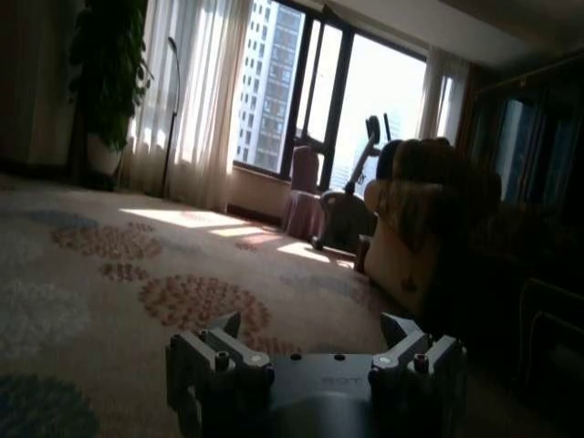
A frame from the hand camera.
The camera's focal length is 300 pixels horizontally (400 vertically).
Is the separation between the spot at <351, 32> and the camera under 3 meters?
no
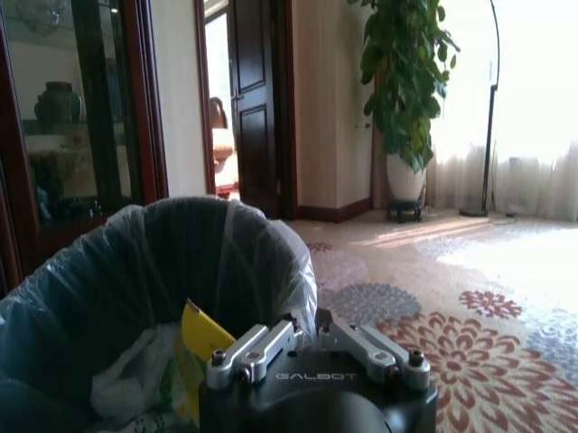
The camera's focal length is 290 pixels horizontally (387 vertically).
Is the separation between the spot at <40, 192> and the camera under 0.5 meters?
no
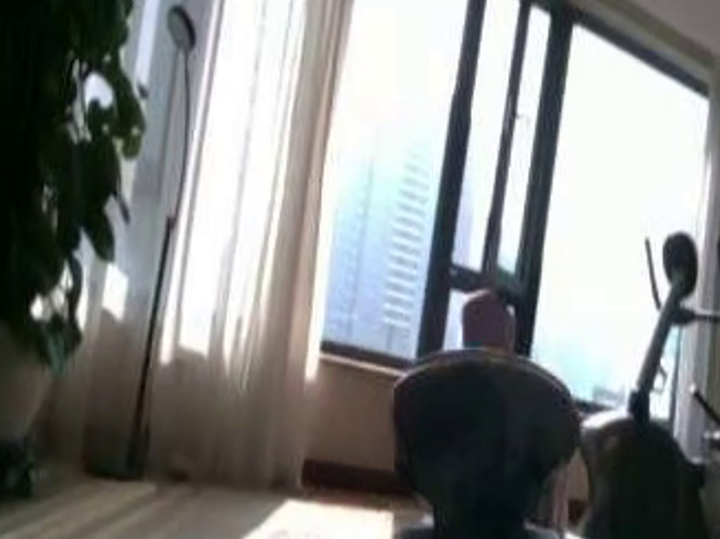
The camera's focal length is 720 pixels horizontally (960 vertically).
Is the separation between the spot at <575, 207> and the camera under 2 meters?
no
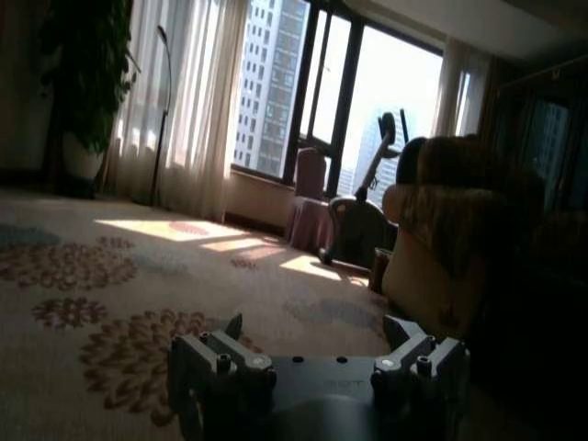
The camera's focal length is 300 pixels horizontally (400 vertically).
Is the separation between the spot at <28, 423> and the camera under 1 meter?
yes
